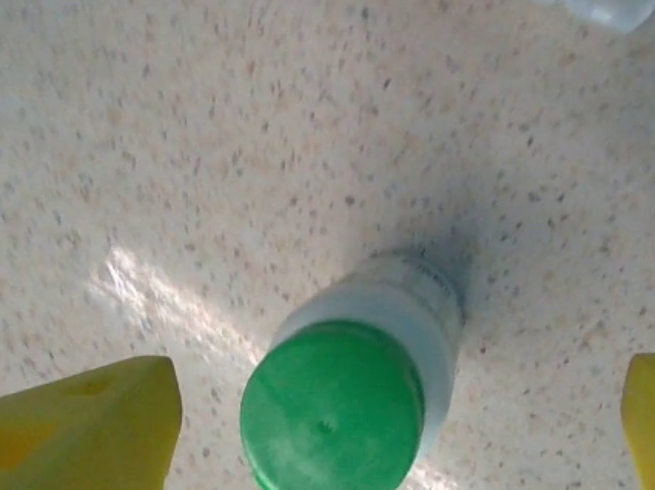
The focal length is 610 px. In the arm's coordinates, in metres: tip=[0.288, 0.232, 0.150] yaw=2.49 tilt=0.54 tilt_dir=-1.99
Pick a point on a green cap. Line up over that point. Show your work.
Green cap: pixel (335, 409)
Where the gripper would land: (436, 304)
Error right in the image ≈ -0.019 m
Error up in the image ≈ -0.017 m
Image right, in the arm's axes = (cos(yaw), sin(yaw)) = (cos(2.49), sin(2.49)) = (-0.795, 0.606)
Image up, in the arm's axes = (-sin(yaw), cos(yaw)) = (-0.606, -0.795)
Move = error right · image right + error up · image up = -0.019 · (-0.795, 0.606) + (-0.017) · (-0.606, -0.795) = (0.025, 0.002) m
New position = tip + move = (0.288, 0.232) + (0.025, 0.002) = (0.313, 0.234) m
Length of the move = √(0.025² + 0.002²) = 0.025 m
Lined up already (within 0.02 m)? 0.025 ≥ 0.02, so no
